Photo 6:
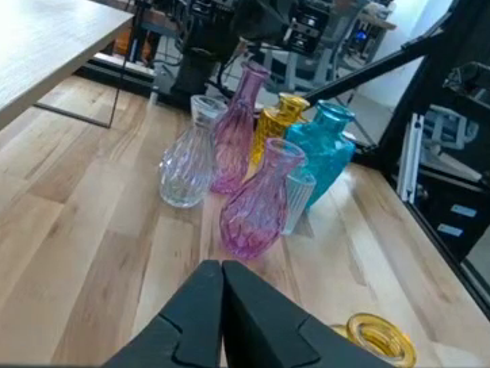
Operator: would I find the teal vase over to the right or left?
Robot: right
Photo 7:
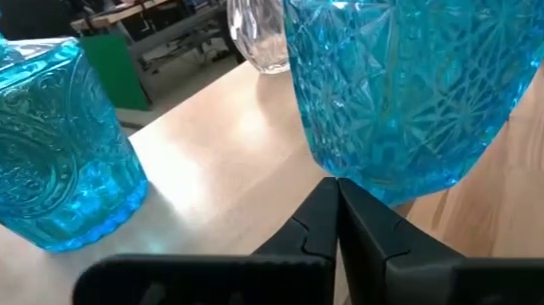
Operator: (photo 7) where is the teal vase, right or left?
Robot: left
